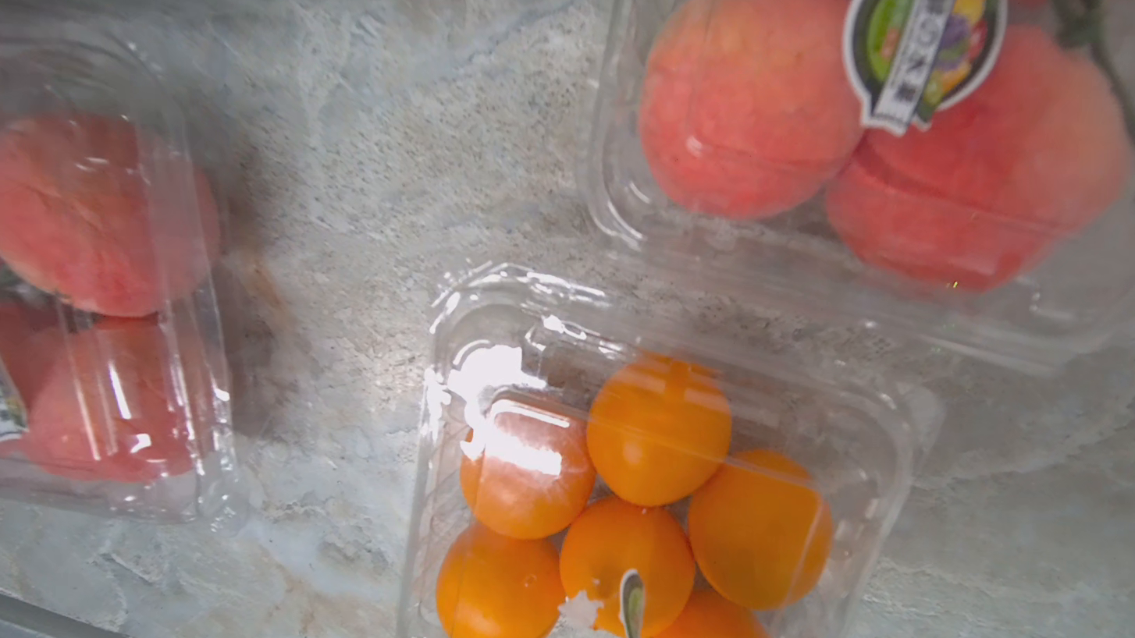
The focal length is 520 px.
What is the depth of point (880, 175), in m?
0.087
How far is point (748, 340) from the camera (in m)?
0.132
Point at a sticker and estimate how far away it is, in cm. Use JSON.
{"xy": [632, 601], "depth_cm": 12.2}
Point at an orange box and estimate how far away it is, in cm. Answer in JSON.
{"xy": [660, 523], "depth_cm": 13.4}
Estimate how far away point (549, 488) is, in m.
0.131
